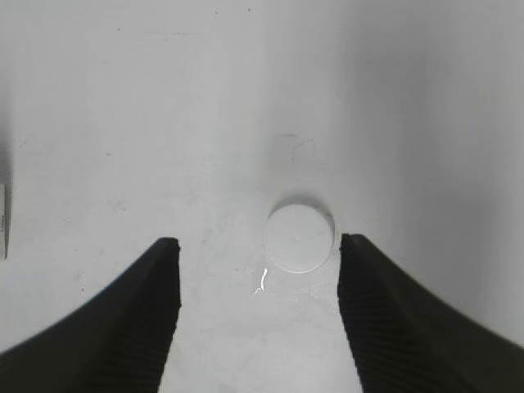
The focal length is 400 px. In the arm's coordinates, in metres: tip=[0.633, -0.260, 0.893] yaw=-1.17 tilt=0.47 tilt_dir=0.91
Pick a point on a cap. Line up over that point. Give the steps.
Cap: pixel (300, 237)
Spot straight below the gripper: (302, 223)
Error right in the picture ≈ 0.000 m
Error up in the picture ≈ -0.008 m
Picture right, in the arm's axes = (cos(yaw), sin(yaw)) = (cos(-1.17), sin(-1.17)) = (0.390, -0.921)
Picture up, in the arm's axes = (-sin(yaw), cos(yaw)) = (0.921, 0.390)
Move = error right * picture right + error up * picture up = 0.000 * (0.390, -0.921) + (-0.008) * (0.921, 0.390) = (-0.007, -0.003) m
Target = tip + move = (0.633, -0.260) + (-0.007, -0.003) = (0.626, -0.263) m
Distance to move = sqrt((-0.007)^2 + (-0.003)^2) = 0.008 m
Lined up before the move (within 0.02 m)? 0.008 < 0.02, so yes
